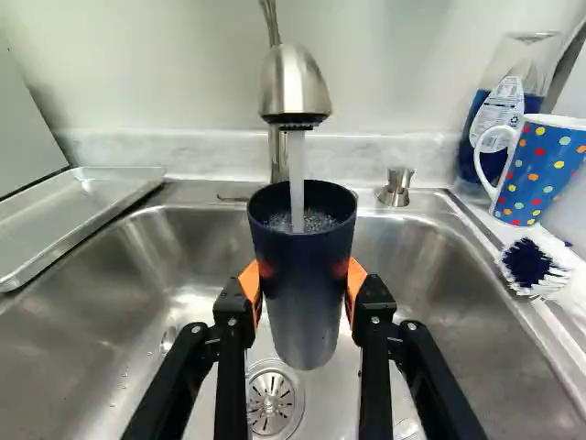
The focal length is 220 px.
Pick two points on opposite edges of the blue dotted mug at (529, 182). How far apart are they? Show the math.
True span ≈ 15.5 cm
Opposite edges: (529, 114), (529, 225)
Span in pixels = 225 − 114 = 111 px
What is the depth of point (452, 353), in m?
0.29
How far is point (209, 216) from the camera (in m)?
0.39
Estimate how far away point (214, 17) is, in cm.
35.1
